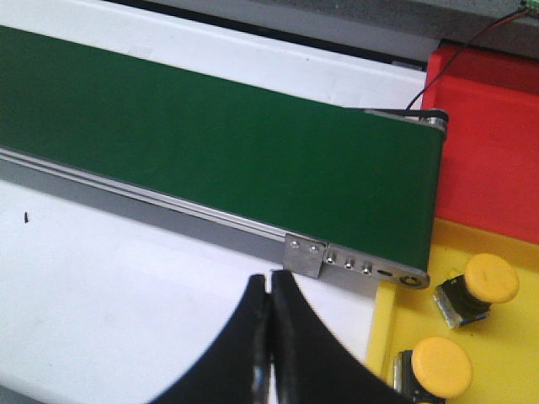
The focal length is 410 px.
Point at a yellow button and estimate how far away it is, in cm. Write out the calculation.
Pixel: (440, 364)
Edges: (422, 386), (461, 347)
Size in pixels = √((461 − 422)² + (386 − 347)²) = 55 px
Actual size ≈ 3.6 cm
Depth = focal length × actual size ÷ size in pixels = 410 × 3.6 ÷ 55 = 26.8 cm
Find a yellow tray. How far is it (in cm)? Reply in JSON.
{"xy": [500, 344], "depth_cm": 34.5}
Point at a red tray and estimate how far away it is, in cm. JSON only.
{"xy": [487, 92], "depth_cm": 50.7}
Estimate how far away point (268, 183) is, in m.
0.353
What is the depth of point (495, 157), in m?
0.450
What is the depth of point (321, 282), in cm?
37.9
